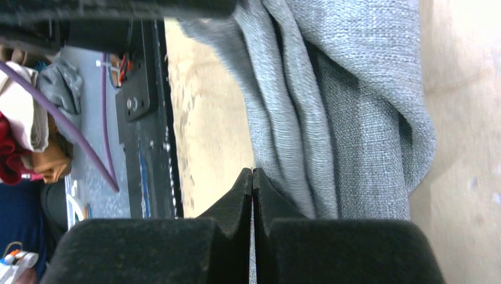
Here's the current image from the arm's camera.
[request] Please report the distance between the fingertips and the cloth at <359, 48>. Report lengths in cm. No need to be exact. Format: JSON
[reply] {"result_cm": 9}
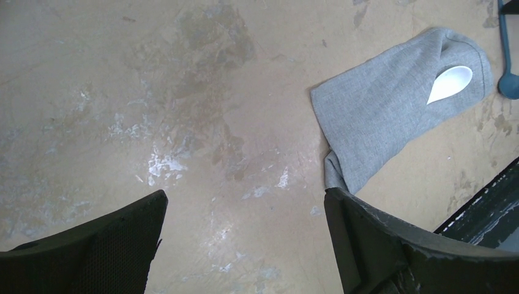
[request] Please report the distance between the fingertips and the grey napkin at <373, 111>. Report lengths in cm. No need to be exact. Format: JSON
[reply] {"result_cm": 28}
